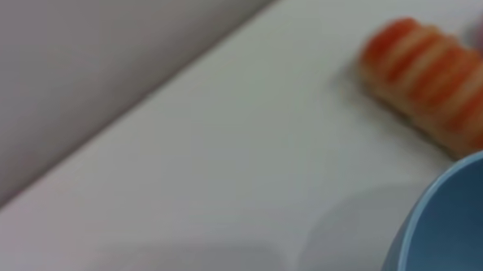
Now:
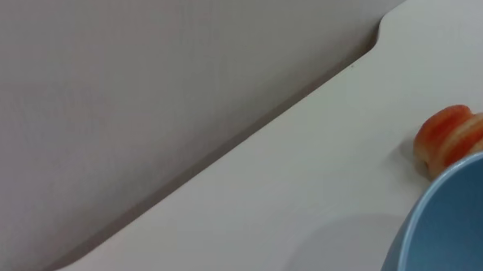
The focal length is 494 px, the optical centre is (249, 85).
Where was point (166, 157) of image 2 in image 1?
[93, 102]
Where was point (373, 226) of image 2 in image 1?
[319, 155]
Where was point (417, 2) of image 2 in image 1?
out of view
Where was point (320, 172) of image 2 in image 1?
[263, 104]
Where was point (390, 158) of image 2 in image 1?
[337, 83]
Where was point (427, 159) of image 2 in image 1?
[372, 79]
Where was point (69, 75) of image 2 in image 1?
out of view
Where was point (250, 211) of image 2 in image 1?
[188, 151]
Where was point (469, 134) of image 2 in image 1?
[416, 48]
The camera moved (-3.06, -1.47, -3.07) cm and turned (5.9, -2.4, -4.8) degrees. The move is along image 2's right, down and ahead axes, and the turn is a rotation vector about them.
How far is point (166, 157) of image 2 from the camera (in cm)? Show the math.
In image 1: (93, 102)
Lens distortion: small
With the camera's turn undone = (93, 102) rotated by (-5.9, 2.4, 4.8) degrees = (111, 140)
Disparity in x = 111 - 166 = -55 px
Pixels from centre = 111 - 249 = -138 px
Depth = (focal length * move right - pixels from centre * move ahead) / disparity = (494 * (-3.06) - (-138) * (-3.07)) / (-55) = (-1511.64 - 423.66) / (-55) = -1935.3 / (-55) = 35.2 cm
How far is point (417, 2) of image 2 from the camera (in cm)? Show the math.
In image 1: out of view, so can't triangulate
Depth ~ 50.6 cm
